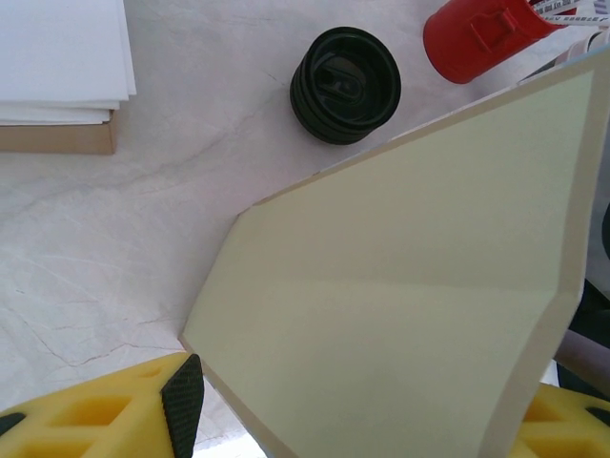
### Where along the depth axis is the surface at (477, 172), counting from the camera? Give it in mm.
The surface at (477, 172) sits about 73mm away.

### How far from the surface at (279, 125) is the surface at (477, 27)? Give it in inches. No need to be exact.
roughly 9in

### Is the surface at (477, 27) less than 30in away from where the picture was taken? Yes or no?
yes

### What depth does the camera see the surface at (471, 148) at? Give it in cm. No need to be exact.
The depth is 8cm.

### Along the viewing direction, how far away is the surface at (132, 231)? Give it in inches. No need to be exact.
Its depth is about 11in.

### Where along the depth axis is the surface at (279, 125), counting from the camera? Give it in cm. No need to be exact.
Roughly 34cm.

